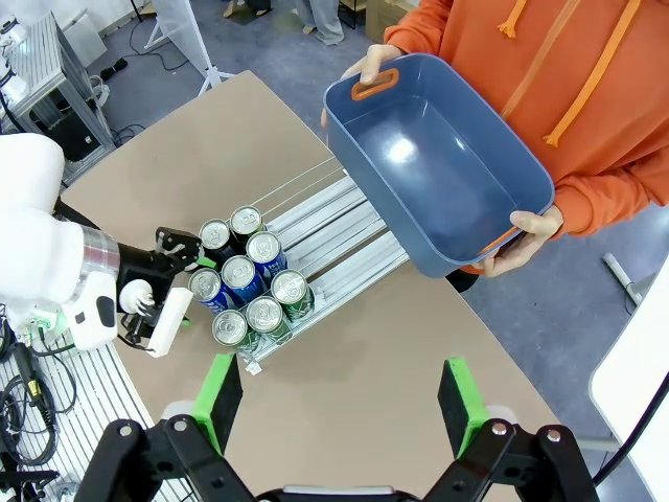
The distance between the lens and the spot at pixel (276, 51) is 211.6 cm.
Judging by eye, the spot at pixel (264, 283) is 62.0 cm from the camera.
Between the spot at pixel (271, 249) and the spot at pixel (617, 111), the one that comes first in depth is the spot at pixel (617, 111).
Comparing how far the spot at pixel (632, 345) and the spot at pixel (171, 23) are from the camera, the farther is the spot at pixel (171, 23).
